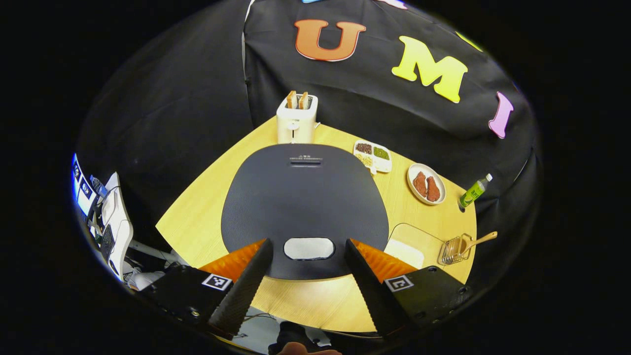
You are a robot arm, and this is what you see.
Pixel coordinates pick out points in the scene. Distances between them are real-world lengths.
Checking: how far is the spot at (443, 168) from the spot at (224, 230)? 927 mm.
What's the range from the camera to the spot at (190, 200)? 335 mm.
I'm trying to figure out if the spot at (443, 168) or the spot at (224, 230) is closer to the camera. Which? The spot at (224, 230).
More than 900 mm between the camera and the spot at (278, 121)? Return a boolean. False
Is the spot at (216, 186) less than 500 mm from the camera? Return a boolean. True
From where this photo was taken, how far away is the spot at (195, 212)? 317 mm.
